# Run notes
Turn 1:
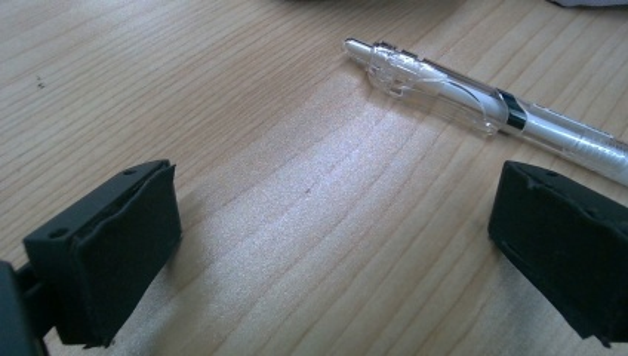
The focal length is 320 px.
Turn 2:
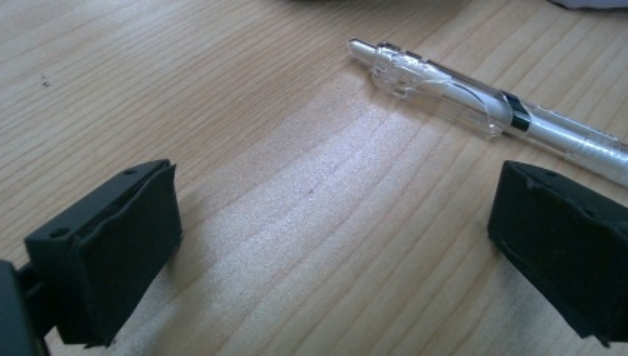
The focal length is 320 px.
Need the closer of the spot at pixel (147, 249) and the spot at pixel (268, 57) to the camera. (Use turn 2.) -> the spot at pixel (147, 249)
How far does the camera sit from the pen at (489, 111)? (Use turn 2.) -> 10.6 centimeters
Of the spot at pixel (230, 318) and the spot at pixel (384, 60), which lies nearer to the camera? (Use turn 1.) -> the spot at pixel (230, 318)
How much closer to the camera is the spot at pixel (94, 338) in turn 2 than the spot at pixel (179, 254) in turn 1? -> 3.4 centimeters
